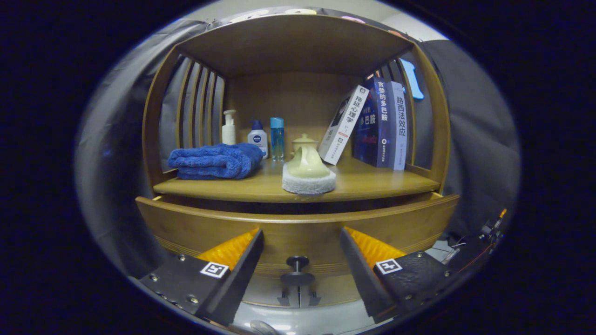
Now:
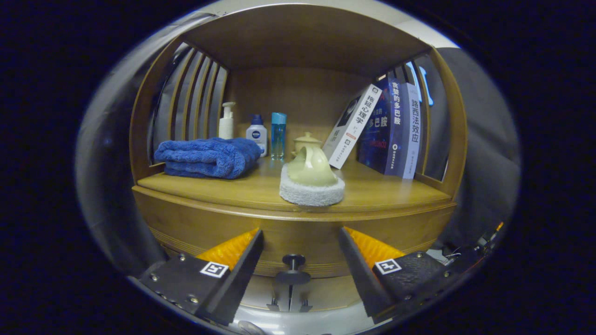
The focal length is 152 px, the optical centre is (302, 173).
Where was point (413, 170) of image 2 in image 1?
[403, 162]
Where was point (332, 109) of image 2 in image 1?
[326, 110]
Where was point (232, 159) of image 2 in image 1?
[240, 162]
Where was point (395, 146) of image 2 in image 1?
[384, 140]
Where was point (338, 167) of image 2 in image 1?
[333, 163]
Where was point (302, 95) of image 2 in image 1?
[296, 99]
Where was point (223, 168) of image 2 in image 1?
[232, 170]
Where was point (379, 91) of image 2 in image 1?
[366, 91]
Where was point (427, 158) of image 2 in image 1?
[415, 150]
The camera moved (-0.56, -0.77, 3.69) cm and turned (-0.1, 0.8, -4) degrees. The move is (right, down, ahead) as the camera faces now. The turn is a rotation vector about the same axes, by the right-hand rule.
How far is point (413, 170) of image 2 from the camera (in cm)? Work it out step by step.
In image 1: (403, 162)
Lens distortion: too large to triangulate
Estimated depth ≈ 26.5 cm
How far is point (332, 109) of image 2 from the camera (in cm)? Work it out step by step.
In image 1: (326, 110)
Lens distortion: too large to triangulate
Estimated depth ≈ 43.9 cm
